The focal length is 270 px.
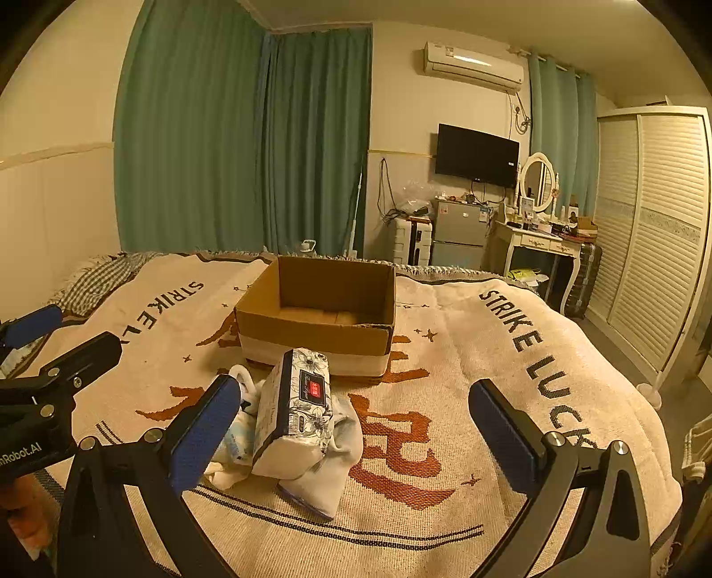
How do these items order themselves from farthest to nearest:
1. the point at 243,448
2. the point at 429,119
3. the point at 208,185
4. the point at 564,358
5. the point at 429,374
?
1. the point at 429,119
2. the point at 208,185
3. the point at 429,374
4. the point at 564,358
5. the point at 243,448

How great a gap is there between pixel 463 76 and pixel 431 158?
0.809m

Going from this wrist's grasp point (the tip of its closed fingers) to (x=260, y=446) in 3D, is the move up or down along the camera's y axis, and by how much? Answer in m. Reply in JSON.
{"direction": "down", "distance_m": 0.091}

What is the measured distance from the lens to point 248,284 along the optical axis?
61.7cm

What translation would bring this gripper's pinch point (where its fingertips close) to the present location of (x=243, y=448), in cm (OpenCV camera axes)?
(-10.5, 10.3, 8.3)

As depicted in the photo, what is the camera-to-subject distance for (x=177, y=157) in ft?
3.432

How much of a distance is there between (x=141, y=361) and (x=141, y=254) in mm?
681

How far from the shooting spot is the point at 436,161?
6.201ft

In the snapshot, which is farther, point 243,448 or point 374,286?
point 374,286

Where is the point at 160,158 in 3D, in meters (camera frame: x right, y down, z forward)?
(-0.922, -0.667, 0.928)

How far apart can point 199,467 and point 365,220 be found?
2245 millimetres

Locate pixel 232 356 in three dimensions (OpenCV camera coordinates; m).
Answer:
(-0.198, 0.093, 0.403)

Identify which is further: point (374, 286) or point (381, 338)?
point (374, 286)

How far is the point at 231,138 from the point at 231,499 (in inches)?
78.12

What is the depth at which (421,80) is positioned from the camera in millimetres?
1647

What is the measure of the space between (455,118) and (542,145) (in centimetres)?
81.1

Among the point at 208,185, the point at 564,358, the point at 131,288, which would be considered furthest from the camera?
the point at 208,185

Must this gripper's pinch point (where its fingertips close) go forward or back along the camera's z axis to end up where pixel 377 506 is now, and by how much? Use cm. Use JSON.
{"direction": "forward", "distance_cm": 7.7}

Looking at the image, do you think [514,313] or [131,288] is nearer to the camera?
[514,313]

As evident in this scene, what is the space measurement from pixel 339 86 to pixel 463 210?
142.9 centimetres

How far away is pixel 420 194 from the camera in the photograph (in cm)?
188.3

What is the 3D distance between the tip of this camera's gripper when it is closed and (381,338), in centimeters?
20.5

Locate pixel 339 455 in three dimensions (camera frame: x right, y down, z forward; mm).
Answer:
(-14, 142, 219)

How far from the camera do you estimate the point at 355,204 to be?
2159 millimetres

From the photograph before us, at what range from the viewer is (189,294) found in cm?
55.2

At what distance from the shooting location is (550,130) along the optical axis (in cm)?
155.7

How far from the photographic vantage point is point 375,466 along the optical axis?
25.3cm
